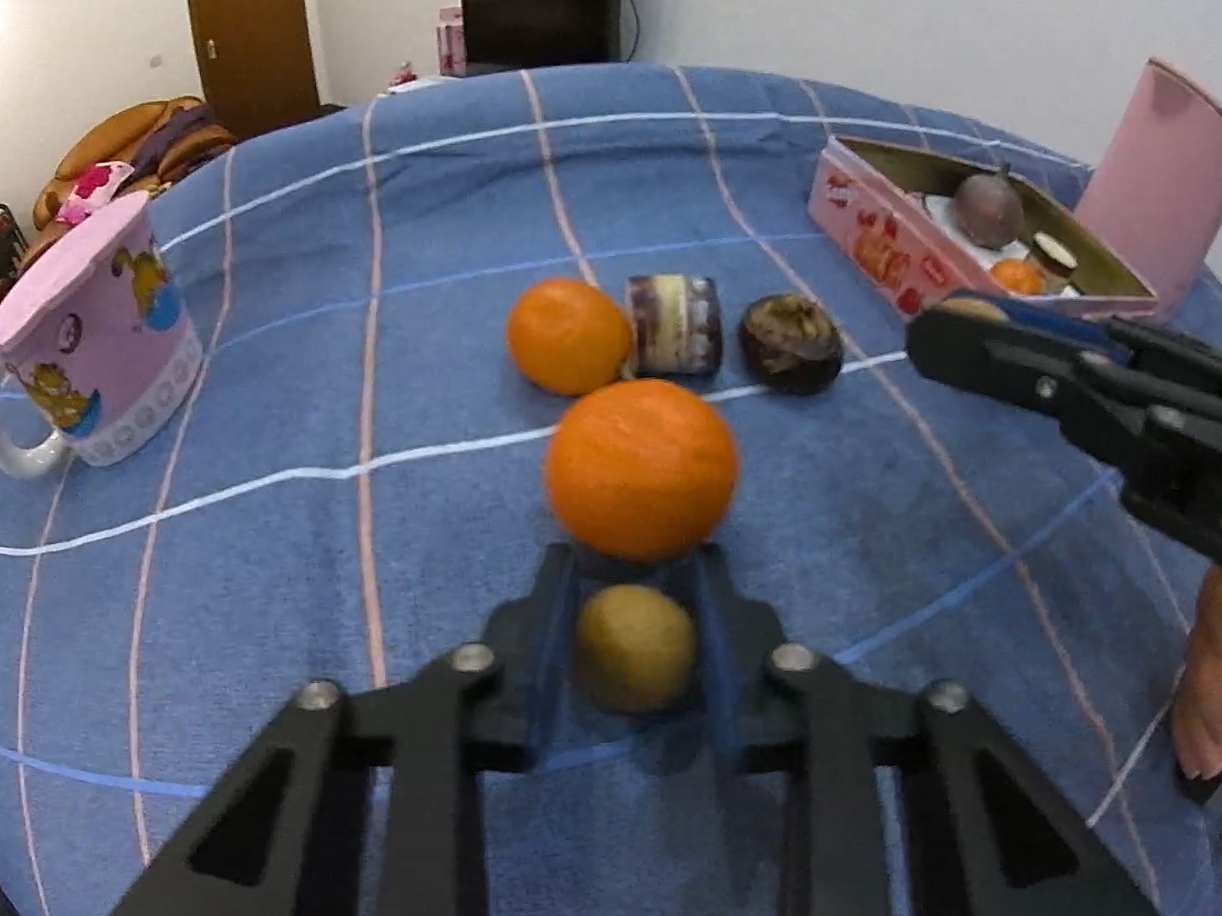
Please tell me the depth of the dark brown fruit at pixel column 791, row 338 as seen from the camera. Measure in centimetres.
16.6 cm.
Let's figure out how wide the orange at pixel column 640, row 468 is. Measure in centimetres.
4.2 cm.
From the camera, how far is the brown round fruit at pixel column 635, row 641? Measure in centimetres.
9.7 cm.
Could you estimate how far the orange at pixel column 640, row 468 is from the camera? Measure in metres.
0.106 m.
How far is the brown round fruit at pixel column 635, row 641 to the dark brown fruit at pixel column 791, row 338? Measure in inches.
4.4 in.
